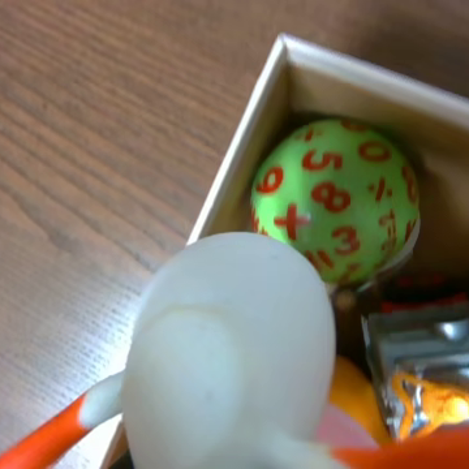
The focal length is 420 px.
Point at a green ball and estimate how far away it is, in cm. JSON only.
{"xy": [334, 188], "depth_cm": 14.7}
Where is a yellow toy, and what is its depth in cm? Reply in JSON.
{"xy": [450, 405], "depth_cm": 14.1}
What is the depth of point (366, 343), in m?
0.167
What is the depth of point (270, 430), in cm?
6.4
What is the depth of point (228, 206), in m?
0.151
